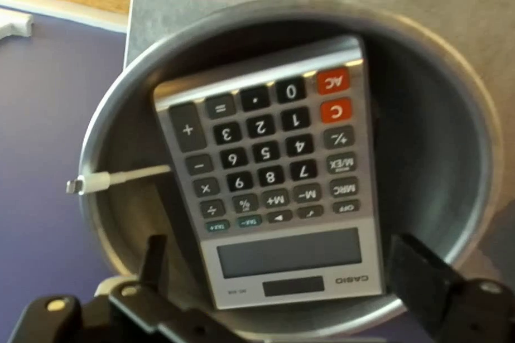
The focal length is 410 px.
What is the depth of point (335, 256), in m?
0.237
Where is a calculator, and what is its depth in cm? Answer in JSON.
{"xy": [264, 117], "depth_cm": 20.2}
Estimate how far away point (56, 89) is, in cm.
56.9
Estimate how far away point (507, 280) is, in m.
0.307
